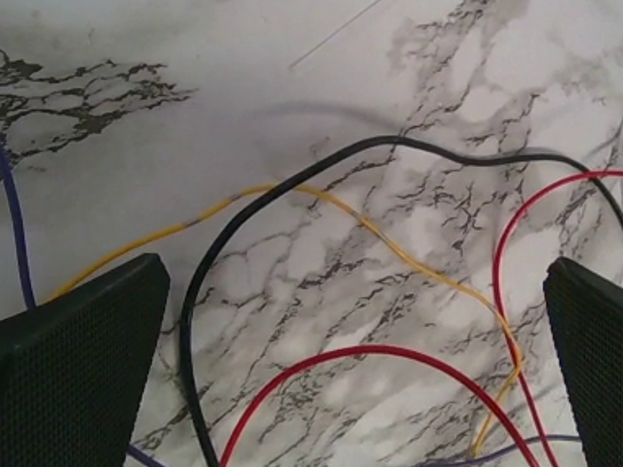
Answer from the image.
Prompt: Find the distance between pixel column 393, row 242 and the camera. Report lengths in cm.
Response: 20.1cm

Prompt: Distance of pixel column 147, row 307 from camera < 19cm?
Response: yep

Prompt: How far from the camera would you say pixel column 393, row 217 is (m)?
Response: 0.202m

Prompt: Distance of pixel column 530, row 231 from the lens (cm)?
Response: 24.1cm

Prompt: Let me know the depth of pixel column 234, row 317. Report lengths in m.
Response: 0.169m

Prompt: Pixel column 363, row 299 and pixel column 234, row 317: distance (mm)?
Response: 43mm

